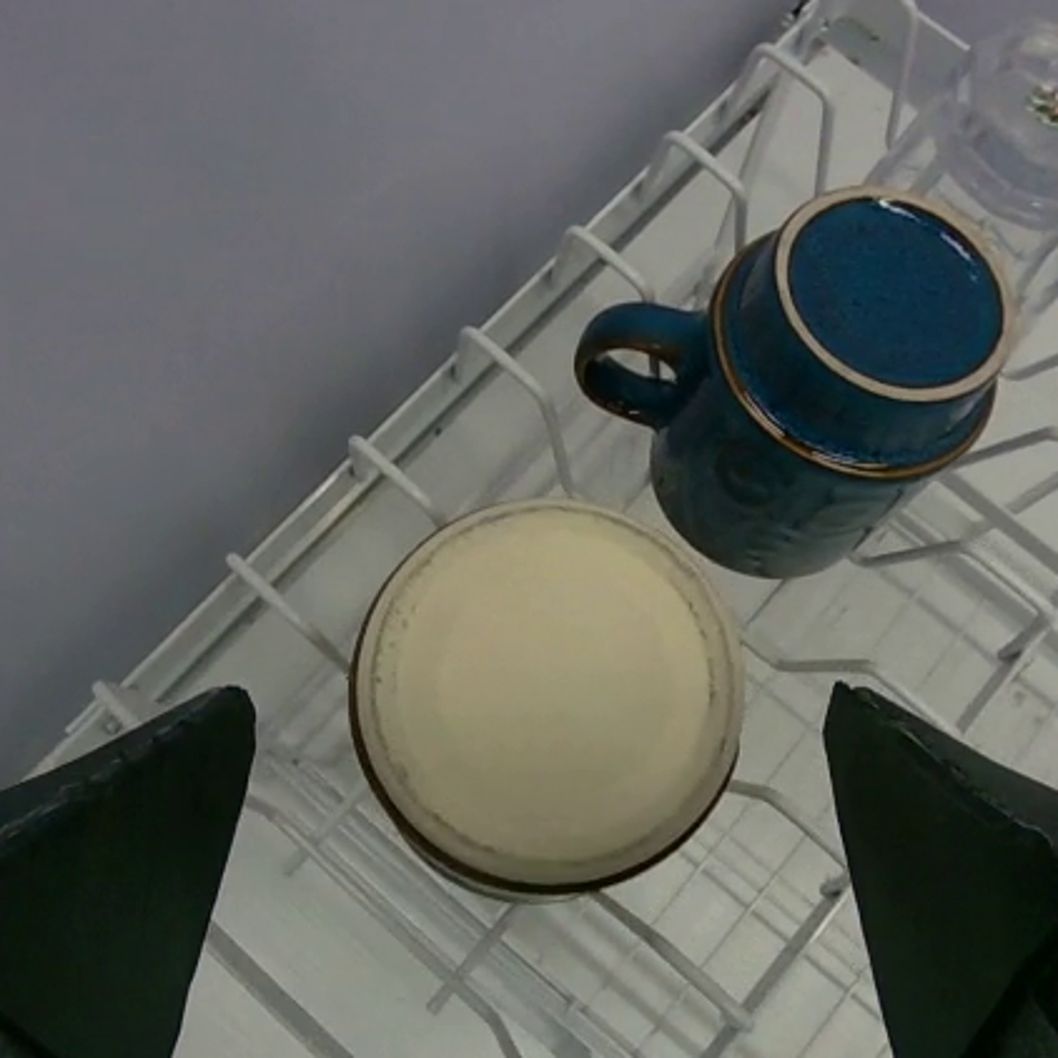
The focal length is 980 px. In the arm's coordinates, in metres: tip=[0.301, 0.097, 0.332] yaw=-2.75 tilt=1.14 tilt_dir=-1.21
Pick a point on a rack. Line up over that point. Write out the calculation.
Rack: pixel (673, 1026)
Spot straight below the gripper: (529, 757)
Gap right in the picture ≈ 0.075 m
Gap up in the picture ≈ -0.081 m
Picture right, in the arm's axes = (cos(yaw), sin(yaw)) = (cos(-2.75), sin(-2.75)) = (-0.924, -0.382)
Picture up, in the arm's axes = (-sin(yaw), cos(yaw)) = (0.382, -0.924)
Move = gap right × picture right + gap up × picture up = 0.075 × (-0.924, -0.382) + (-0.081) × (0.382, -0.924) = (-0.100, 0.046) m
Target = tip + move = (0.301, 0.097) + (-0.100, 0.046) = (0.201, 0.143) m
Distance to move = √((-0.100)² + 0.046²) = 0.110 m
Lined up before the move (within 0.02 m)? 0.110 ≥ 0.02, so no
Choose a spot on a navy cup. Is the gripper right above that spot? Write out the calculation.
Navy cup: pixel (846, 354)
Spot straight below the gripper: (529, 757)
Gap right in the picture ≈ 0.059 m
Gap up in the picture ≈ 0.076 m
Picture right, in the arm's axes = (cos(yaw), sin(yaw)) = (cos(-2.75), sin(-2.75)) = (-0.924, -0.382)
Picture up, in the arm's axes = (-sin(yaw), cos(yaw)) = (0.382, -0.924)
Move = gap right × picture right + gap up × picture up = 0.059 × (-0.924, -0.382) + 0.076 × (0.382, -0.924) = (-0.025, -0.093) m
Target = tip + move = (0.301, 0.097) + (-0.025, -0.093) = (0.276, 0.004) m
Distance to move = √((-0.025)² + (-0.093)²) = 0.096 m
Lined up (within 0.02 m)? 0.096 ≥ 0.02, so no
